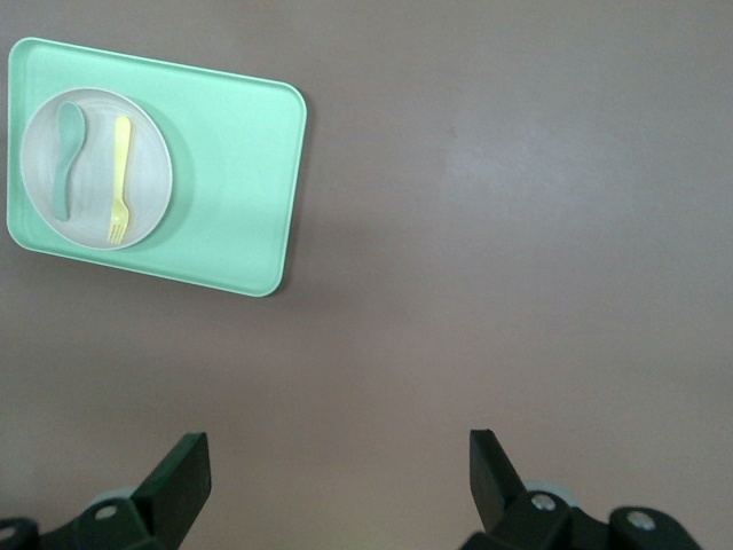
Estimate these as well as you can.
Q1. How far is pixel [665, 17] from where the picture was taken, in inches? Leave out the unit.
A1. 19.0

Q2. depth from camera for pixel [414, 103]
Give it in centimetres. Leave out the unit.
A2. 52.2

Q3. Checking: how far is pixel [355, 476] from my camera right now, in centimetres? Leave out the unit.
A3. 61.9

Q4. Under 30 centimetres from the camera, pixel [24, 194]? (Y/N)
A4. N

